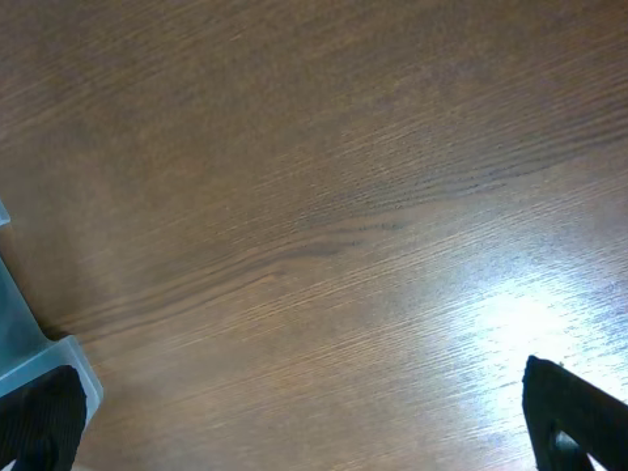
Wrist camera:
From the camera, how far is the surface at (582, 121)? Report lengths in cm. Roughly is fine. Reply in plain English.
In this image, the depth of the surface at (582, 121) is roughly 30 centimetres.
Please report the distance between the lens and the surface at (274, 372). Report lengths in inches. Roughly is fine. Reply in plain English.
The surface at (274, 372) sits 13 inches from the camera.
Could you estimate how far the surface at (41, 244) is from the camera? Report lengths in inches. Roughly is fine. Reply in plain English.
The surface at (41, 244) has a depth from the camera of 13 inches.
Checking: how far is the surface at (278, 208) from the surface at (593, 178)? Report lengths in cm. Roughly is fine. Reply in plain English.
The surface at (278, 208) and the surface at (593, 178) sit about 22 centimetres from each other.
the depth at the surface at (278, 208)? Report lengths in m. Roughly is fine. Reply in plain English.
The depth of the surface at (278, 208) is 0.31 metres.
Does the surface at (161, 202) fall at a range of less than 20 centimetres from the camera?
nope
